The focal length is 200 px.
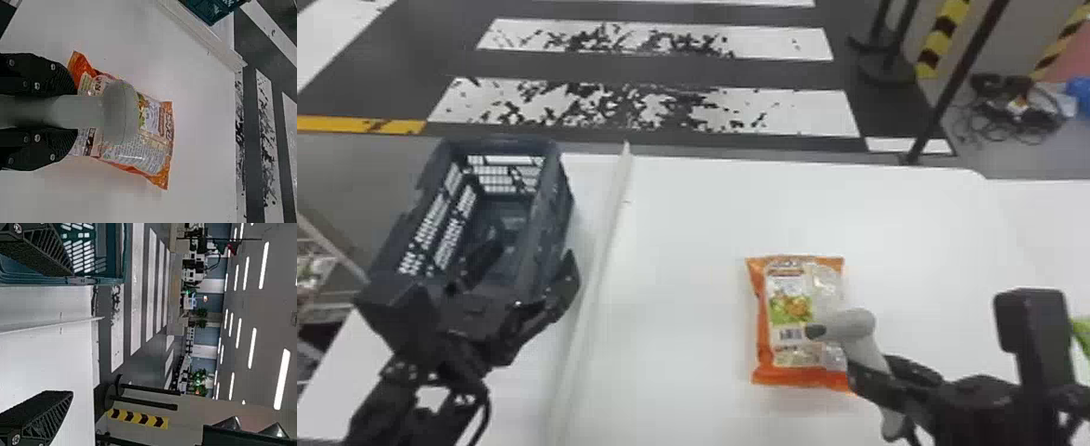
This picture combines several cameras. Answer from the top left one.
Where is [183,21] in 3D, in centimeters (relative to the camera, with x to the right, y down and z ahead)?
(9.4, -24.5, 55.3)

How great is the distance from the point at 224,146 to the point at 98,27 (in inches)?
17.29

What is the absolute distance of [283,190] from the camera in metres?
2.374

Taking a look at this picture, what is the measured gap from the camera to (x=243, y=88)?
2.330 m

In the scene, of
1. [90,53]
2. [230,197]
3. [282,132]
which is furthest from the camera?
[282,132]

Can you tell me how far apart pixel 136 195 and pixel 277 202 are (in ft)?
8.208

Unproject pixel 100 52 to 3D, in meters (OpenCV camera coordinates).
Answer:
(-0.093, -0.114, 0.384)

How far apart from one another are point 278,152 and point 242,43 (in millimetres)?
1434

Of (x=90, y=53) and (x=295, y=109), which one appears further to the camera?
(x=295, y=109)

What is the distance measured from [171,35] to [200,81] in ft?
0.481

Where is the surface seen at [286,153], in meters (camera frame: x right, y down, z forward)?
(1.772, 0.545, 2.654)

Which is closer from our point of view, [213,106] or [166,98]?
[166,98]

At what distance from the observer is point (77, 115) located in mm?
197

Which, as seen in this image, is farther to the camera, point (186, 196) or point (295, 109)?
point (295, 109)

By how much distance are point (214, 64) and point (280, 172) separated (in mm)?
2430

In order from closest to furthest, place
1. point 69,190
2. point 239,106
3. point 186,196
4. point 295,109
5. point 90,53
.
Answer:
point 69,190
point 90,53
point 186,196
point 239,106
point 295,109

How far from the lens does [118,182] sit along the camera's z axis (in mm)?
344

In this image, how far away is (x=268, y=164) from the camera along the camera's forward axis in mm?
2297

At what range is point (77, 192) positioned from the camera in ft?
0.979

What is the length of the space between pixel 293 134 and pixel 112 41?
335.9 centimetres

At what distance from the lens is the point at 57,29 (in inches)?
13.32

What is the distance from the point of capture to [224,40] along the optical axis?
0.692 meters

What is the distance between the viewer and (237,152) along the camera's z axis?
6.466ft
